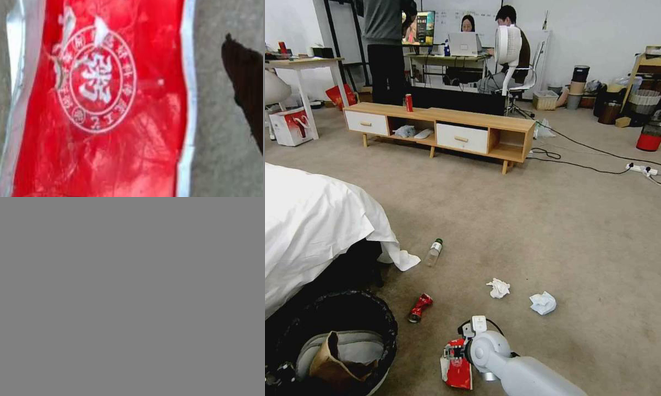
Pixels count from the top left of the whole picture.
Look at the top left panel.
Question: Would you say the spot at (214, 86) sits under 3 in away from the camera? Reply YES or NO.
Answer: NO

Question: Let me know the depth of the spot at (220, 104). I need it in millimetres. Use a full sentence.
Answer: The range from the camera to the spot at (220, 104) is 156 mm.

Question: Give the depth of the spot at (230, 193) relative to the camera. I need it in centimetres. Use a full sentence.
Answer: Seen from the camera, the spot at (230, 193) lies at a depth of 16.0 cm.

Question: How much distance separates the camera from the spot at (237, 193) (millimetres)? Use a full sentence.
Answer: Seen from the camera, the spot at (237, 193) lies at a depth of 160 mm.

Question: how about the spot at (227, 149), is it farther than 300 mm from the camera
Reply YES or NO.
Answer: NO

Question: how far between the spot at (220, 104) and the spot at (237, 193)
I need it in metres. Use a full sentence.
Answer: Going straight from the spot at (220, 104) to the spot at (237, 193) covers 0.035 m.

